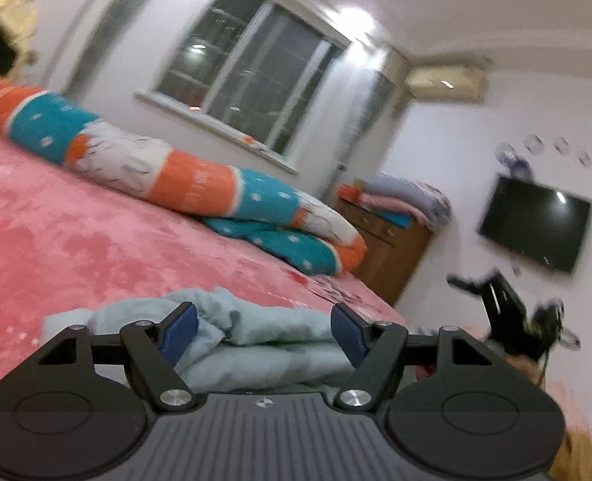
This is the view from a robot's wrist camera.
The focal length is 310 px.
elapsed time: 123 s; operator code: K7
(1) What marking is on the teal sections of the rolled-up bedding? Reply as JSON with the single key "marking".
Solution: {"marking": "small pale spots"}
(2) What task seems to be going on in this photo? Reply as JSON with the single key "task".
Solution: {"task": "handling or folding a piece of cloth"}
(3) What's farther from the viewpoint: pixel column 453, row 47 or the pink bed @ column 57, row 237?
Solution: pixel column 453, row 47
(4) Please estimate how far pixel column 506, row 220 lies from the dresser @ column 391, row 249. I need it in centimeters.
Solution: approx. 74 centimeters
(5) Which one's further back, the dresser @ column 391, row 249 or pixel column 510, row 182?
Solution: the dresser @ column 391, row 249
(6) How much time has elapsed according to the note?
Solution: The elapsed time is 123 s.
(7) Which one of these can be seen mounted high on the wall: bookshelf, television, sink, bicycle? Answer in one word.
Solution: Television
